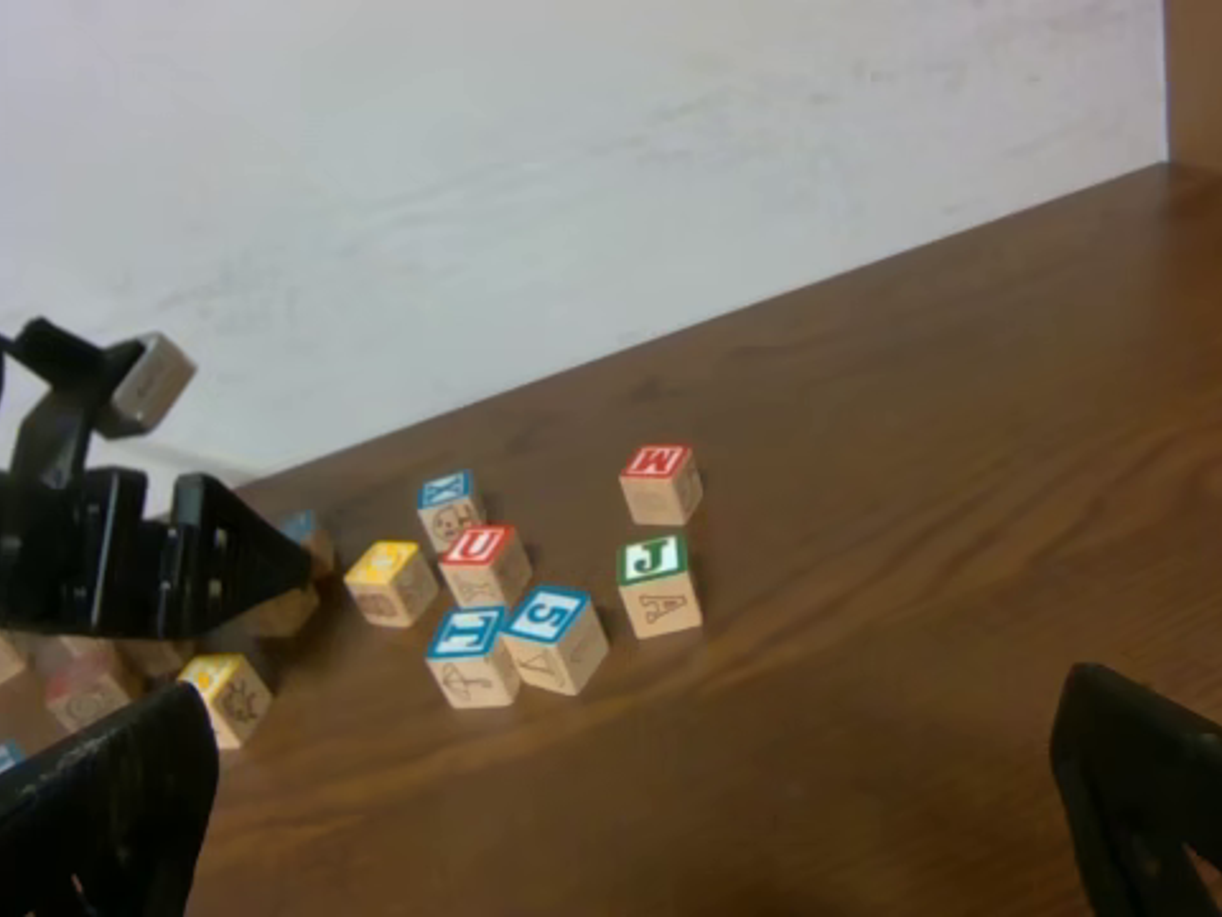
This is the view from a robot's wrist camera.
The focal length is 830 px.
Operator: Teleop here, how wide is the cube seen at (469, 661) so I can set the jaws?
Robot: 3.3 cm
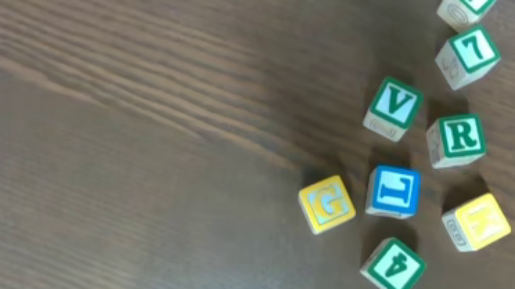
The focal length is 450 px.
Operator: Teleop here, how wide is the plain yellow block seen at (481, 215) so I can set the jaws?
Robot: 2.9 cm
